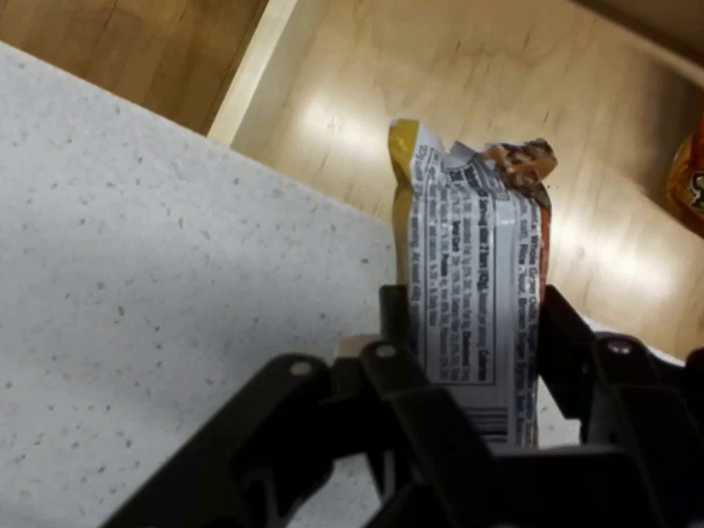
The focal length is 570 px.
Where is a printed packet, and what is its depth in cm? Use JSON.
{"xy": [473, 205], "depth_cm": 15.0}
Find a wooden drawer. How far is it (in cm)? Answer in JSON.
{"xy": [494, 60], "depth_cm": 37.7}
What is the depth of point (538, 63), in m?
0.379
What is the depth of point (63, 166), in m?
0.218
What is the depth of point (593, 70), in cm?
38.1
